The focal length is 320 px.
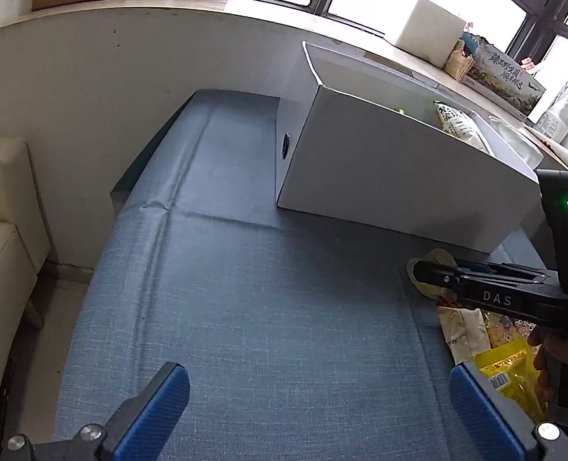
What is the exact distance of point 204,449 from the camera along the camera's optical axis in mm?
135

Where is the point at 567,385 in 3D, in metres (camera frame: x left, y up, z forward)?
(-0.206, -0.107, 0.138)

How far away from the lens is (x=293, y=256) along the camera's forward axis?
0.25m

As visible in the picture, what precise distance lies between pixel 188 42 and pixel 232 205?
323 mm

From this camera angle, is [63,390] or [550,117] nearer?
[63,390]

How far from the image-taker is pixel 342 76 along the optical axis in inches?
15.27

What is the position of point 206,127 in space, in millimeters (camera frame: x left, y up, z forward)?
(96, 128, 368)

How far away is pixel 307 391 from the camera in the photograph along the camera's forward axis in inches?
6.87

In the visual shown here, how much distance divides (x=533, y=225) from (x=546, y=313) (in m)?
0.73

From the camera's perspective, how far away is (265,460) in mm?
138

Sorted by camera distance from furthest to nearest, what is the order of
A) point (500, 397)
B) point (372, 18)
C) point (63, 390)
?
1. point (372, 18)
2. point (63, 390)
3. point (500, 397)

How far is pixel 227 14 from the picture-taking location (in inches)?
15.25

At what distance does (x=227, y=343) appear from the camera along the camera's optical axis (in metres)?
0.18

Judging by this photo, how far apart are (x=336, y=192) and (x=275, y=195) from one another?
59 mm

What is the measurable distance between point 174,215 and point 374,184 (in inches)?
6.87

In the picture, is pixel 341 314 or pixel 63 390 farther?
pixel 341 314

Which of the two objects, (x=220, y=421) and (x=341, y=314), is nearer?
(x=220, y=421)

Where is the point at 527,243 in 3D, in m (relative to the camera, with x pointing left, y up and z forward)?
(-0.409, -0.007, 0.417)

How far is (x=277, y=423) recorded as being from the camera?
0.15 meters

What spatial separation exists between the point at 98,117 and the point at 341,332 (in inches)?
21.64

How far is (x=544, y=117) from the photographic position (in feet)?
2.14

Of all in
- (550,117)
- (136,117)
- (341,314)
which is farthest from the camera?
(550,117)

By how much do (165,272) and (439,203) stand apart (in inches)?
10.06
